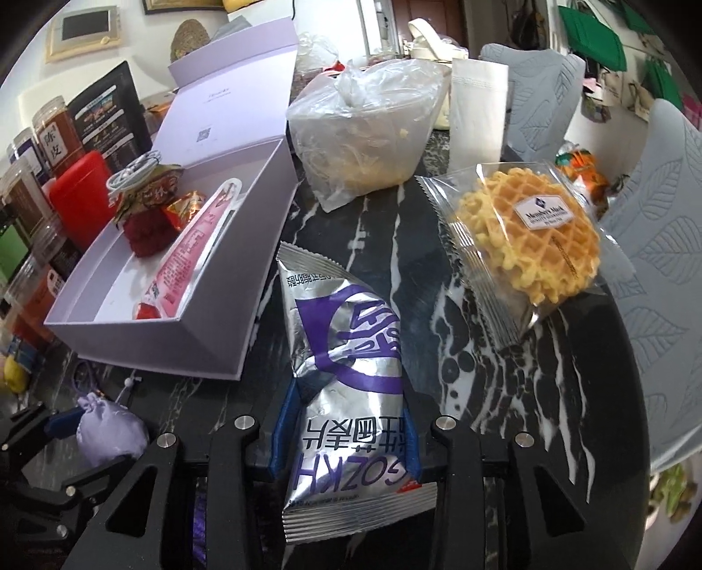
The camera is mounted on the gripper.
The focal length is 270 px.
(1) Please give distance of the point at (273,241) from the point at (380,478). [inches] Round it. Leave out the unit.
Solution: 7
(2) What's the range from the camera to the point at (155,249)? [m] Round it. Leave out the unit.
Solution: 0.24
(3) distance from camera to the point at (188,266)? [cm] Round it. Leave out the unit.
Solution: 18
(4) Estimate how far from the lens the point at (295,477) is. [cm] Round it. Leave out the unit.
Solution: 7
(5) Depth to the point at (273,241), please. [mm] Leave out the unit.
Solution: 211
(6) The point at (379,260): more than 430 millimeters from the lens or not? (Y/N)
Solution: N
